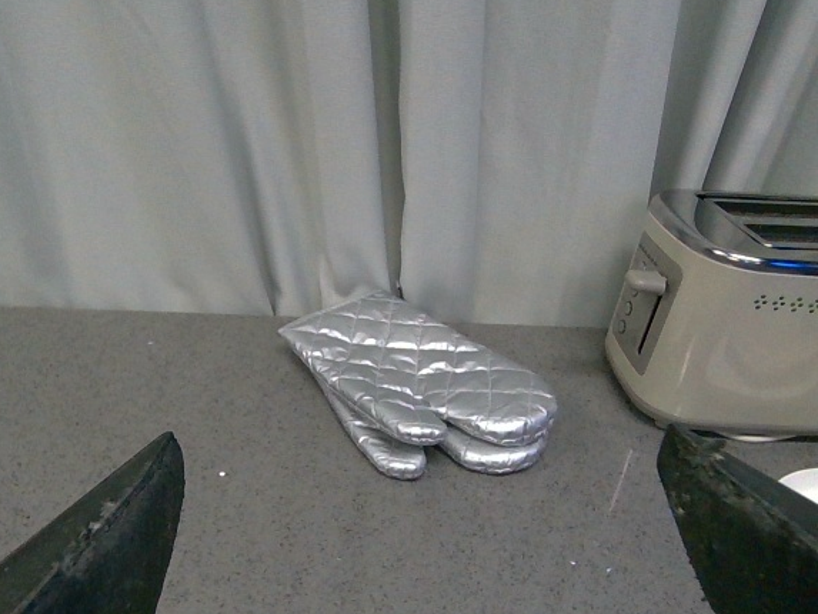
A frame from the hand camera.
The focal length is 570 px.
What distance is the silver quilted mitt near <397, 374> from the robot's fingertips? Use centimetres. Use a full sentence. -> The silver quilted mitt near <397, 374> is located 43.7 centimetres from the end effector's fingertips.
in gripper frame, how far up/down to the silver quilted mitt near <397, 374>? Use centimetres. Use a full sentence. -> The gripper's vertical error to the silver quilted mitt near <397, 374>, expressed in its own frame, is 23.0 centimetres down.
